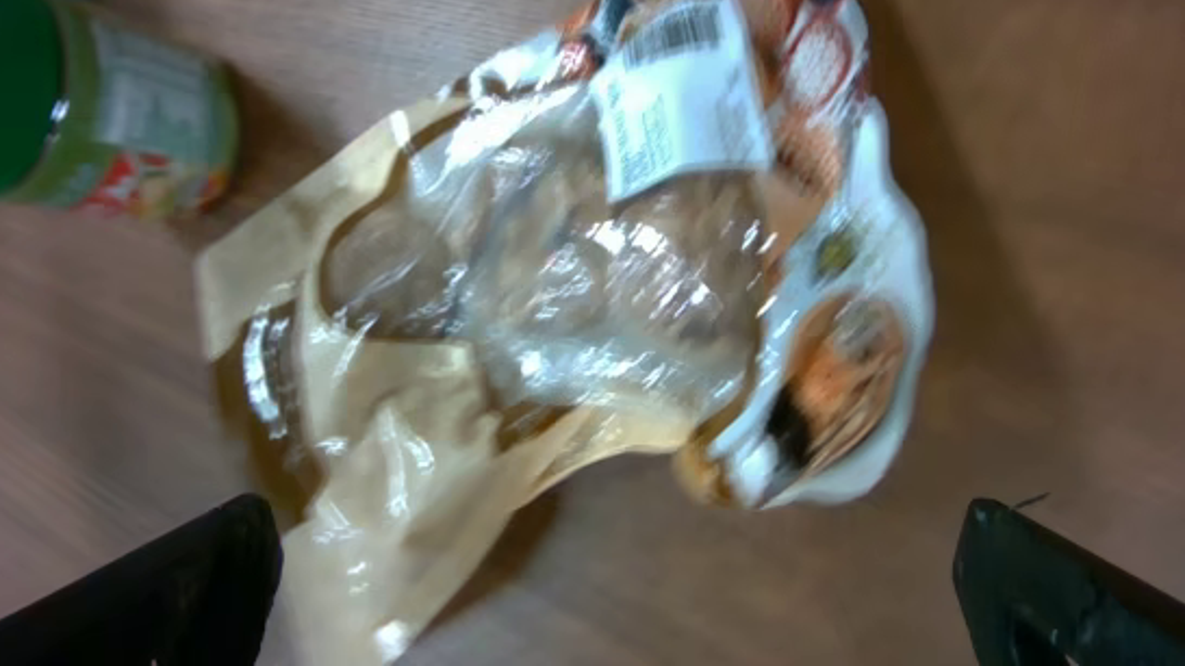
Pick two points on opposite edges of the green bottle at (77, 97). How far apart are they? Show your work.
Actual size ≈ 5.9 cm
Edges: (63, 207), (89, 5)
Apparent size = sqrt((89 - 63)^2 + (207 - 5)^2) = 204 px
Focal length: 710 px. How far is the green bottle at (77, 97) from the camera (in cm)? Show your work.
Depth = focal length * actual size / apparent size = 710 * 5.9 / 204 = 20.5 cm
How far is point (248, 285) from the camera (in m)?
0.236
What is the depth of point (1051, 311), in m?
0.156
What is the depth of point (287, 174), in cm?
24.1
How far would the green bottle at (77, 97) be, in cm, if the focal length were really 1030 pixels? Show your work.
Depth = focal length * actual size / apparent size = 1030 * 5.9 / 204 = 29.8 cm
